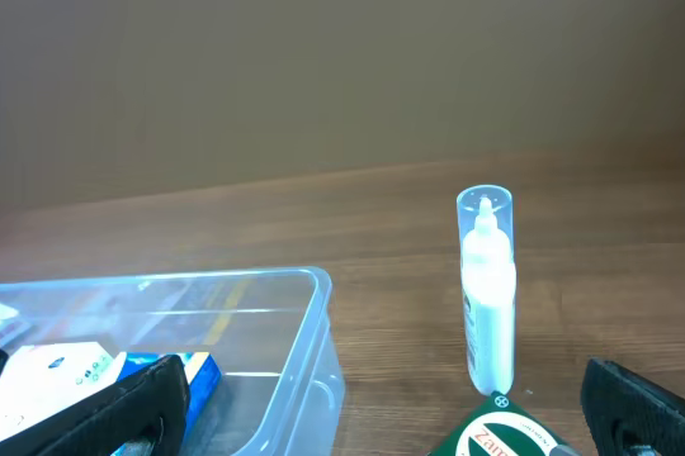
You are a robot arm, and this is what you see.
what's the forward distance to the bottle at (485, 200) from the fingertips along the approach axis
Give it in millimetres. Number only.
128
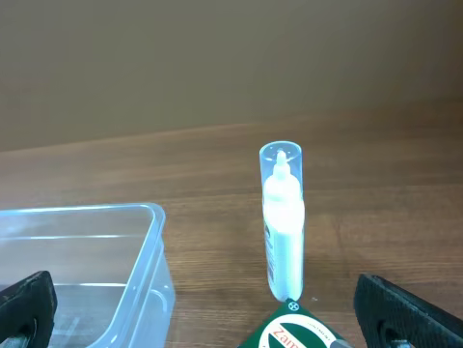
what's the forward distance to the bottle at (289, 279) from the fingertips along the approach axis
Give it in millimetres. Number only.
122
